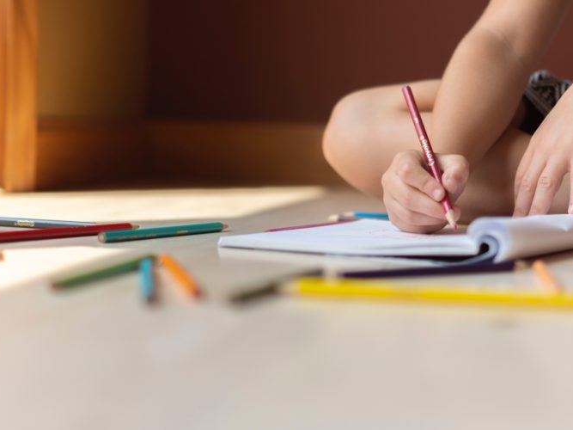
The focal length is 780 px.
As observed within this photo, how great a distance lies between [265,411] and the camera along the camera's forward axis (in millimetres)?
343

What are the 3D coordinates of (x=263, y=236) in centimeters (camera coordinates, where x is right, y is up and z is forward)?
(-2, -2, 71)

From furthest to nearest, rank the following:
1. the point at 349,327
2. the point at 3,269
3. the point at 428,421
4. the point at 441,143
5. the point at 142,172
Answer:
the point at 142,172
the point at 441,143
the point at 3,269
the point at 349,327
the point at 428,421

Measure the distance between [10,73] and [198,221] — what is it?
561 mm

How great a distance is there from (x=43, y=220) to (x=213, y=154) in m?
1.23

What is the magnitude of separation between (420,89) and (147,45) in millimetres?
1196

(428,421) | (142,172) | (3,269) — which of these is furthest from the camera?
(142,172)

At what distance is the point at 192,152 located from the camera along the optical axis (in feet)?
6.68

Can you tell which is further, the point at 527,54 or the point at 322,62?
the point at 322,62

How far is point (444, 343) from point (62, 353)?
8.1 inches

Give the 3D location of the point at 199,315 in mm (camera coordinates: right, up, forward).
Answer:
(-53, -61, 473)

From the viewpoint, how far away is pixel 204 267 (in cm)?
61

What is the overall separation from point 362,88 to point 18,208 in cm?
108

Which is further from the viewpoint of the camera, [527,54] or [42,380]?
[527,54]

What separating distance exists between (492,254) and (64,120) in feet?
4.07

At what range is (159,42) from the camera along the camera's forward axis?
2100 millimetres

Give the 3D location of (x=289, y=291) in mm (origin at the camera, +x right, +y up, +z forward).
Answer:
(2, -51, 518)

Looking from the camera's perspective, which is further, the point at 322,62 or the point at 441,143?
the point at 322,62

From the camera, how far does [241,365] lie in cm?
39

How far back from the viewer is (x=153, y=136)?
6.73 ft

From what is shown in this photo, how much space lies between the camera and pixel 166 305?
49 centimetres

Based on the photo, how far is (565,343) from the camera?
44 centimetres

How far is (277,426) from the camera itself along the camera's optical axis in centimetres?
33
